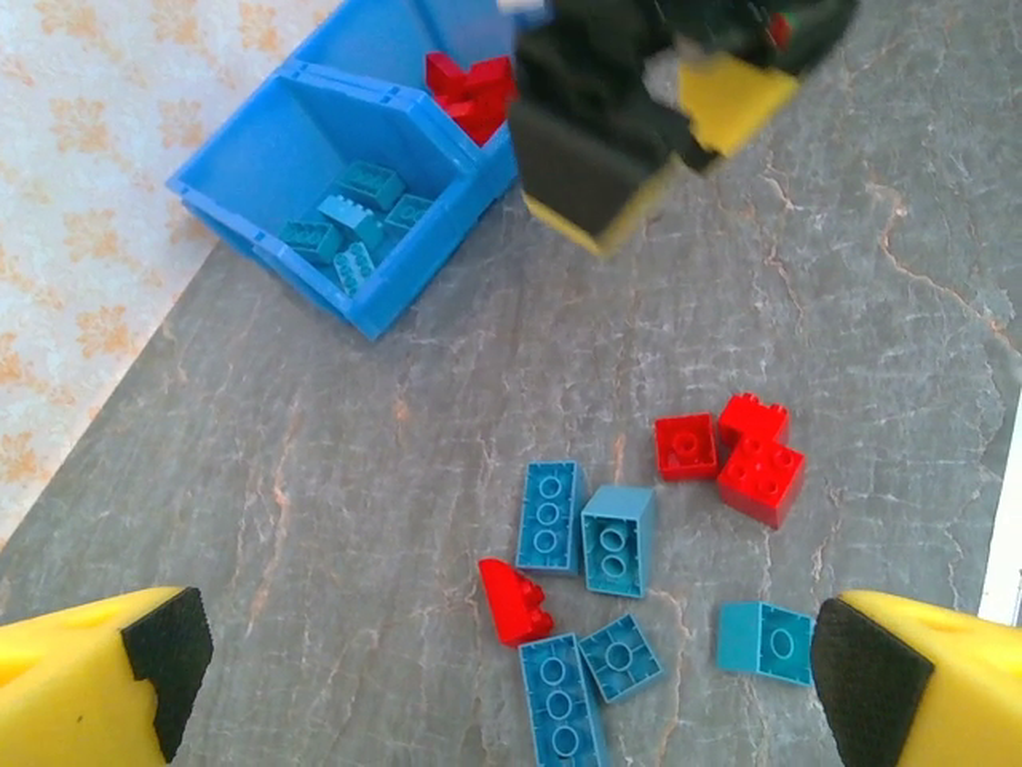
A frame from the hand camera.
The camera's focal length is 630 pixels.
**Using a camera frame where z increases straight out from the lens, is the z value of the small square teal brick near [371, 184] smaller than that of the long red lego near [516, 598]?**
no

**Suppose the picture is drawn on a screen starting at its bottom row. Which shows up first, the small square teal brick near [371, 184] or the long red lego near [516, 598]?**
the long red lego

